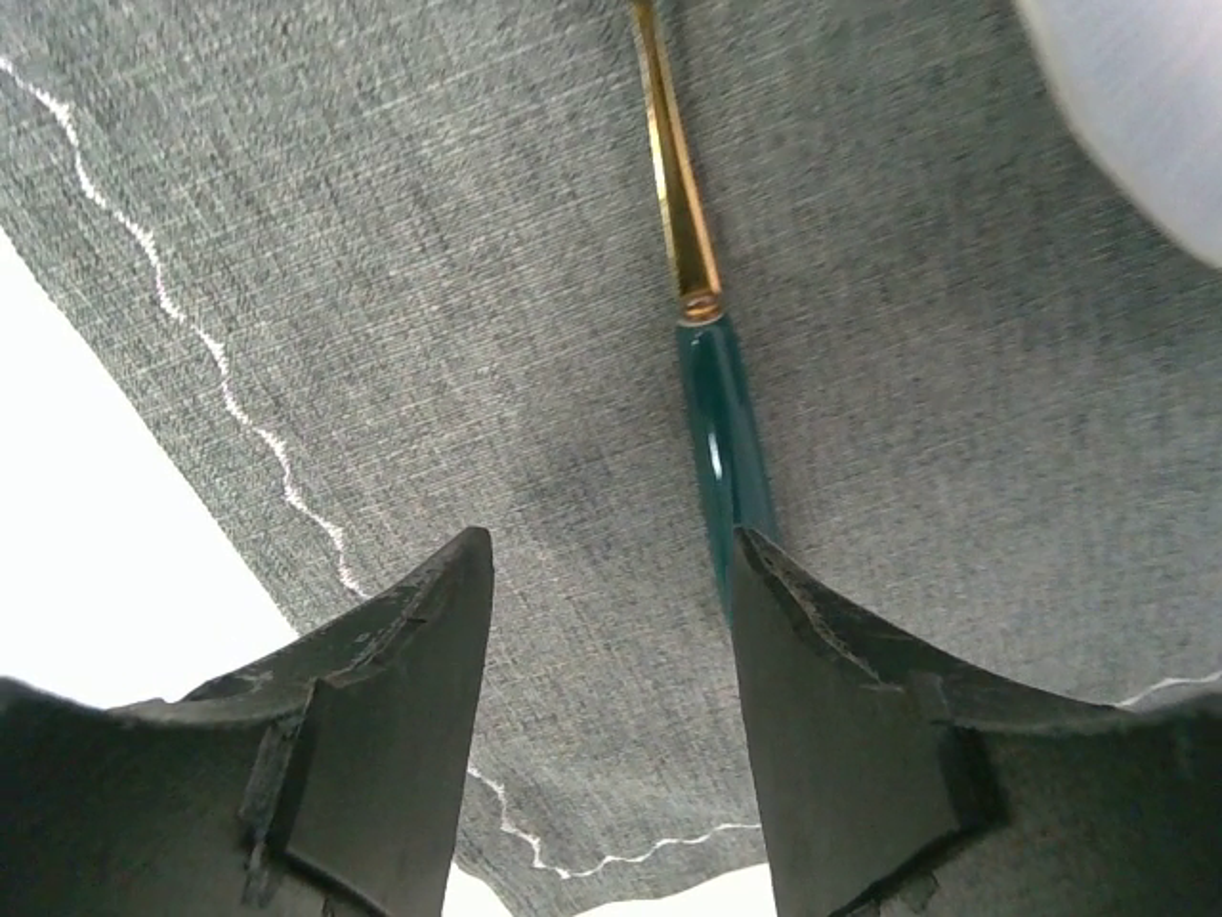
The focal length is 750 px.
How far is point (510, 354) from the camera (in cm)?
14.9
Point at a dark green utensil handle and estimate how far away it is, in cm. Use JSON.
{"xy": [732, 472], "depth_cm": 15.8}
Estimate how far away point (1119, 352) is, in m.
0.159
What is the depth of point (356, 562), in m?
0.170
